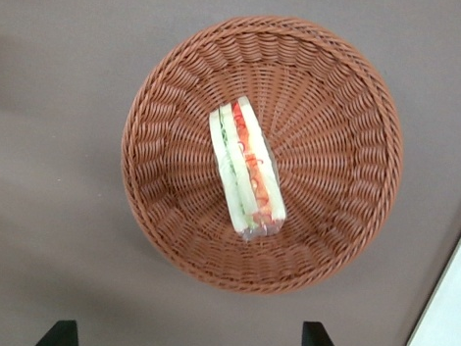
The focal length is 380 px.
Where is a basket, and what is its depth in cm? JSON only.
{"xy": [335, 112], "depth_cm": 42.2}
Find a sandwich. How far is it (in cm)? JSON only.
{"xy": [246, 171], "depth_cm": 35.2}
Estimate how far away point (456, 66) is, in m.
0.416
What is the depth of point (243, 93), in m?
0.421
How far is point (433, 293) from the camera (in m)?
0.476
